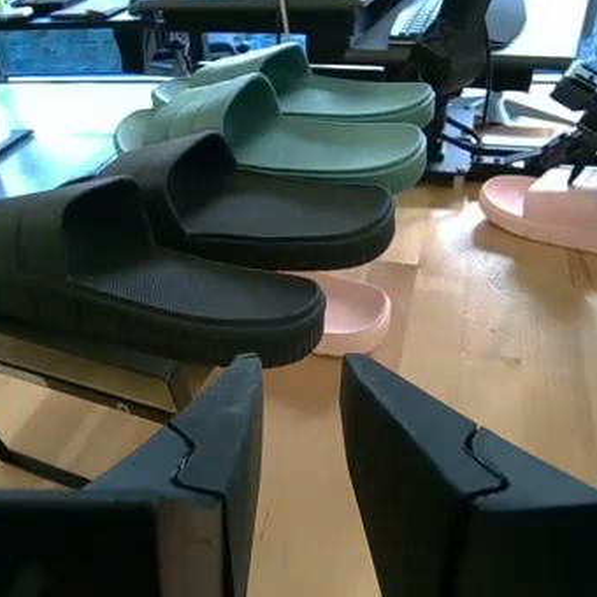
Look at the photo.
For the askew black slide at (48,257), what's the left/right correction for the gripper? [m] Number only. Count right as positive.
-0.102

In the wrist cam, what up/down offset separates the end effector's pointing axis from the green slide at (287,146)? [m] Number only. Count up as positive.
0.008

how far ahead along the gripper direction is the askew black slide at (48,257)
[m] Number only.
0.165

